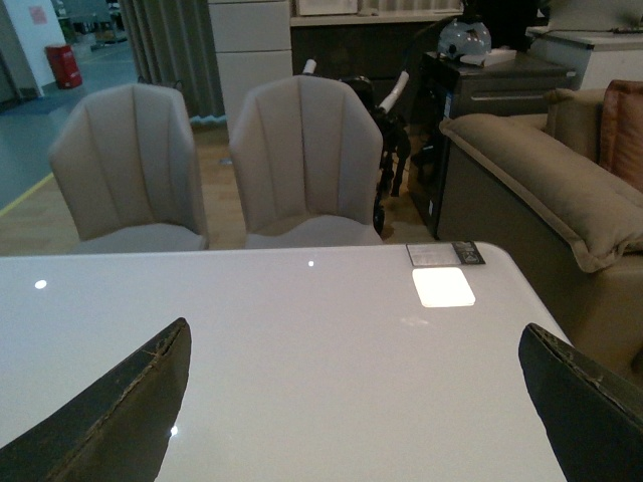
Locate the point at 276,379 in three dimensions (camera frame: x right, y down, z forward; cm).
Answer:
(-6.0, 17.9, 53.6)

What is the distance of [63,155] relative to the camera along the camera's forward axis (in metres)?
1.132

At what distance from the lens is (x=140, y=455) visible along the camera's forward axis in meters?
0.077

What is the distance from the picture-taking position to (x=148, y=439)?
3.13 inches

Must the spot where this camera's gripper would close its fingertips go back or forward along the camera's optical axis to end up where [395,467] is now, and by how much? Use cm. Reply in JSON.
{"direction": "forward", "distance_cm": 33.6}

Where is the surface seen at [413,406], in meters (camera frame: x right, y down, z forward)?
(0.115, 0.201, 0.499)

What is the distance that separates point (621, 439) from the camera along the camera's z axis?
0.070 m

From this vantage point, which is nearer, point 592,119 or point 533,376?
point 533,376

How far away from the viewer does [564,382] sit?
0.274ft

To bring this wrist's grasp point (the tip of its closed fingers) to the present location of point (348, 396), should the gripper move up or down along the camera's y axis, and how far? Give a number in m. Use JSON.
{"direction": "down", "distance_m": 0.171}

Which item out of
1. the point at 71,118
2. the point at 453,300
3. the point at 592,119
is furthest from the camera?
the point at 592,119

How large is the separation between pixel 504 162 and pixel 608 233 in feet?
1.630

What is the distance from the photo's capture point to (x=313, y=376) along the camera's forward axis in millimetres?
540

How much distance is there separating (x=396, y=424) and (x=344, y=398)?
72mm

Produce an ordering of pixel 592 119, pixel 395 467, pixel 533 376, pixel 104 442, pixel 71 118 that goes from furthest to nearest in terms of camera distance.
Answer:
1. pixel 592 119
2. pixel 71 118
3. pixel 395 467
4. pixel 533 376
5. pixel 104 442

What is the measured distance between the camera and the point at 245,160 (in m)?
1.115

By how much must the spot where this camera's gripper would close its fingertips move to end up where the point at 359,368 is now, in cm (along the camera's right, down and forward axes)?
(4.4, 14.6, 45.1)

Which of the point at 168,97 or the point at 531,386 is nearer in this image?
the point at 531,386

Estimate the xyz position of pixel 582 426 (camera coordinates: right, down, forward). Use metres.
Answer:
(0.052, 0.036, 0.079)

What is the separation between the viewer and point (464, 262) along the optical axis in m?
0.752

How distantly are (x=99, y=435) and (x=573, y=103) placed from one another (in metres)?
1.780

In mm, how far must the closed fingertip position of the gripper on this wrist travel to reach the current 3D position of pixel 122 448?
54

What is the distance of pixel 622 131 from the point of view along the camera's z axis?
1.318 m

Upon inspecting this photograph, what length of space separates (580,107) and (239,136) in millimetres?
1237

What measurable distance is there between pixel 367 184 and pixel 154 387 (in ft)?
3.780

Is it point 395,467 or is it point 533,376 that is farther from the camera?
point 395,467

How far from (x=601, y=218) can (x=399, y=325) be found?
0.687m
